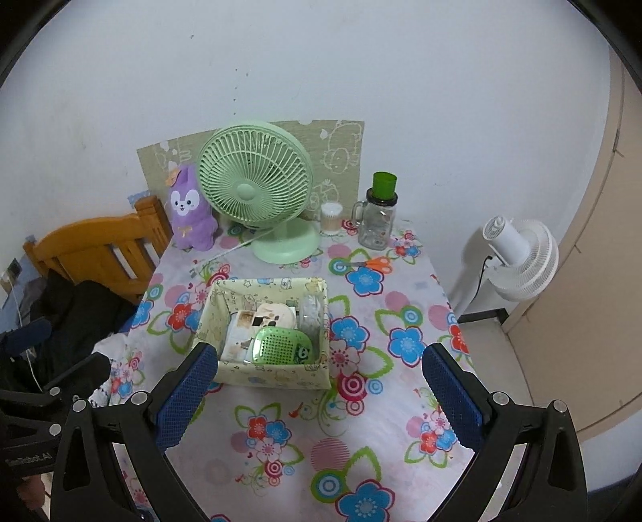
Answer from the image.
[INFO] the purple plush rabbit seen at (191, 211) distance to camera (mm): 535
[INFO] estimated depth of the green perforated case seen at (281, 345) (mm): 362
[INFO] the round cream disc seen at (277, 311) camera range (mm): 410
[INFO] the cotton-swab jar seen at (331, 219) z distance from camera (mm): 605
[INFO] camera range to the white fan seen at (518, 257) (mm): 575
[INFO] the flowered table seen at (361, 442) camera depth (mm): 307
[INFO] line length the flowered table seen at (361, 442) to the pale green fabric box seen at (273, 376) (mm): 171
[INFO] farthest of the green desk fan seen at (257, 185) and the pale green fabric box seen at (273, 376): green desk fan
